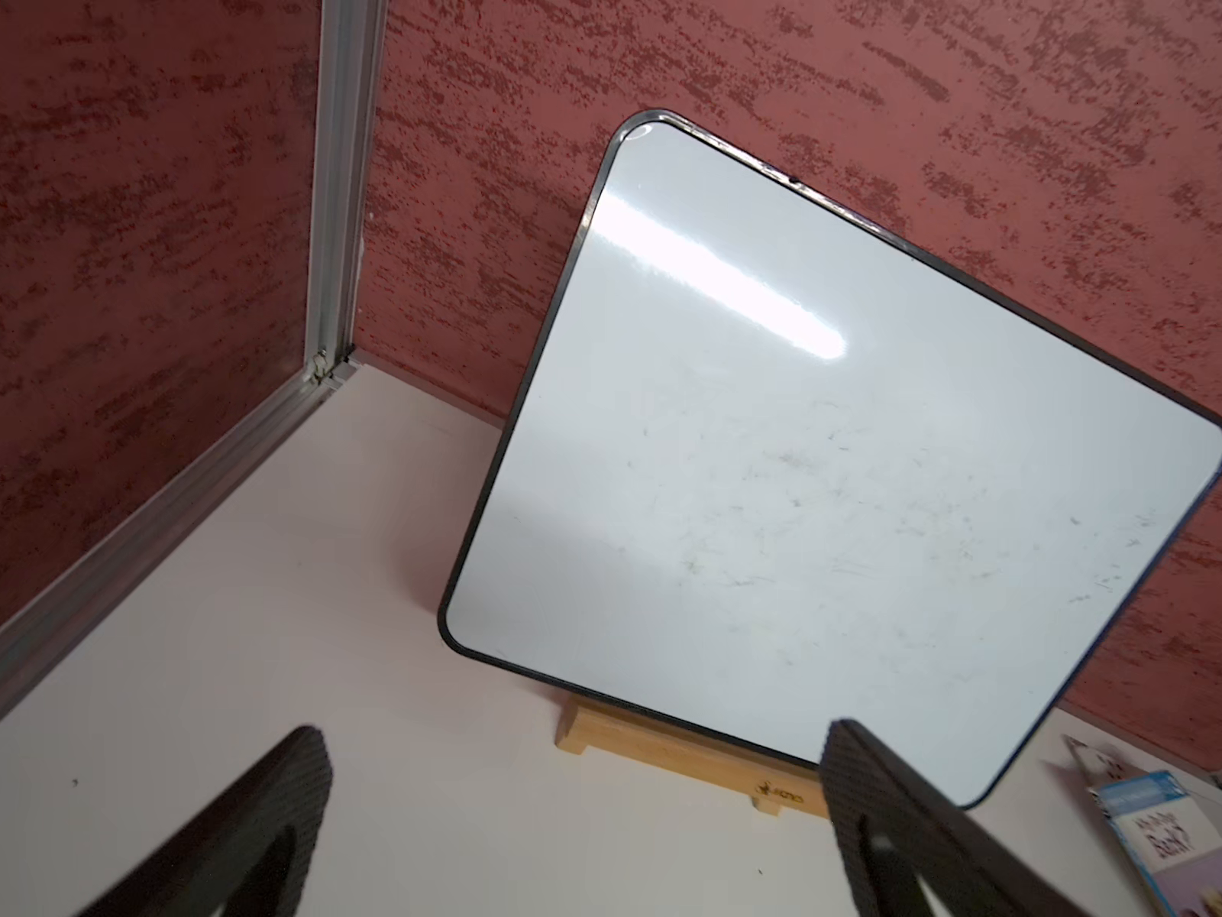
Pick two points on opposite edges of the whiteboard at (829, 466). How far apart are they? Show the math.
True size ~ 29.7 cm
Edges: (688, 730), (942, 259)
Size in the image = sqrt((942 - 688)**2 + (730 - 259)**2) = 535 px
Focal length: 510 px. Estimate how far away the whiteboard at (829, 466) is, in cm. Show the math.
Distance from the camera = focal length * true size / size in the image = 510 * 29.7 / 535 = 28.3 cm
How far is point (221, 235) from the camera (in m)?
0.357
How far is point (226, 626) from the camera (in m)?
0.319
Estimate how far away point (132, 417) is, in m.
0.347
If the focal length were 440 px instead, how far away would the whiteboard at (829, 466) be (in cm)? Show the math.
Distance from the camera = focal length * true size / size in the image = 440 * 29.7 / 535 = 24.4 cm
